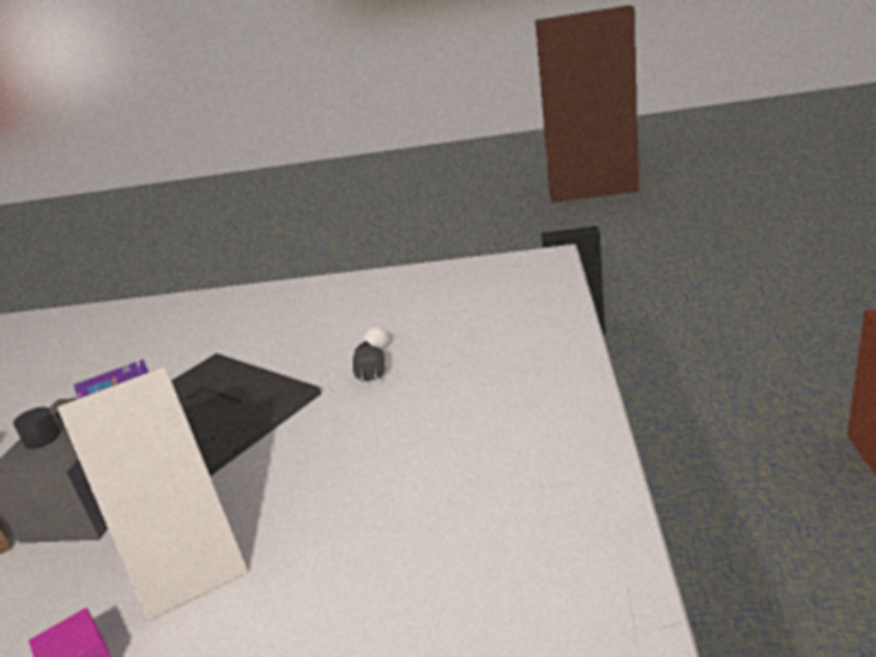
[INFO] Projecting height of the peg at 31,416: 0.021m
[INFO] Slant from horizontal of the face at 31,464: 0 deg
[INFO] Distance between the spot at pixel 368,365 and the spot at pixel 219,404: 0.146m
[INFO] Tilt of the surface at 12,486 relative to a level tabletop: 90 deg
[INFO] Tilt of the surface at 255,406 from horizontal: 0 deg
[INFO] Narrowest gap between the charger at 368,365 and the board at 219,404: 0.034m
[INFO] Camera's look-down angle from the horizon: 28 deg
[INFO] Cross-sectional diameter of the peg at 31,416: 0.027m
